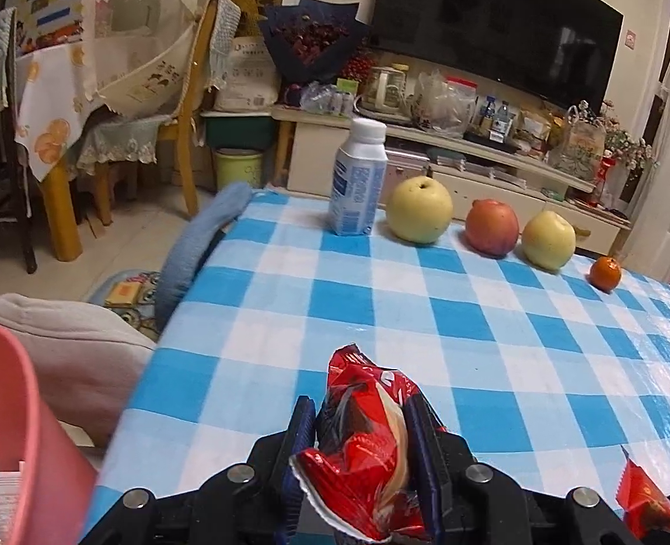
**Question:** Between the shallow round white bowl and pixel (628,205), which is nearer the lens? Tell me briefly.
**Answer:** This photo doesn't show any shallow round white bowl.

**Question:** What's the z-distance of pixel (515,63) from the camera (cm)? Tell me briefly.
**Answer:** Relative to the camera, pixel (515,63) sits at a depth of 130.7 centimeters.

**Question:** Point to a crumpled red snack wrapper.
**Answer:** (366,454)

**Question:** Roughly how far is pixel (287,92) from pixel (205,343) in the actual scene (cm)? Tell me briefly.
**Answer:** The actual distance between pixel (287,92) and pixel (205,343) is close to 131.5 centimeters.

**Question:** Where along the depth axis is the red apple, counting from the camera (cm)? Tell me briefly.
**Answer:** The red apple is at a depth of 41.5 centimeters.

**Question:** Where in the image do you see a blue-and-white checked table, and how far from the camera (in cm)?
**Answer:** (512,355), 27.9 centimeters

